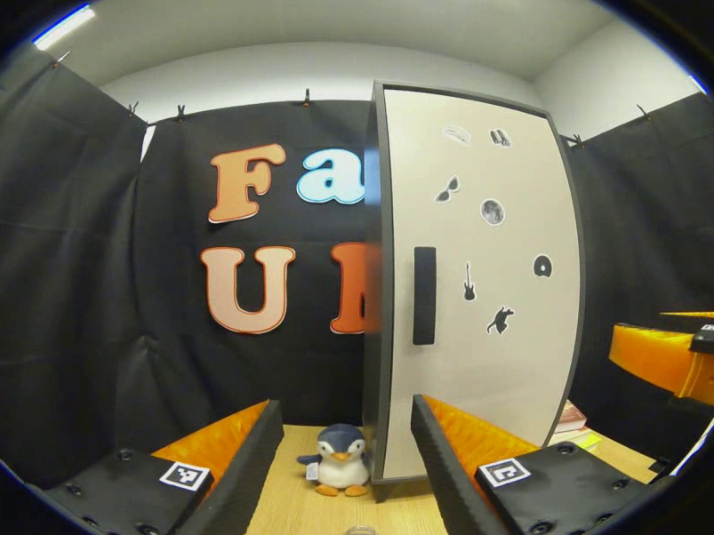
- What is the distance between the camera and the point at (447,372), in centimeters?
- 39.6 centimeters
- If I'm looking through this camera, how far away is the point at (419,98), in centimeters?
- 42.8 centimeters
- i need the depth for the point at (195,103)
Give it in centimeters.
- 87.3 centimeters
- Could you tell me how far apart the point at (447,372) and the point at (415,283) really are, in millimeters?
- 172 millimeters
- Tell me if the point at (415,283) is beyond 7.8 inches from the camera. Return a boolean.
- true
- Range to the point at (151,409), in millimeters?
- 675 millimeters
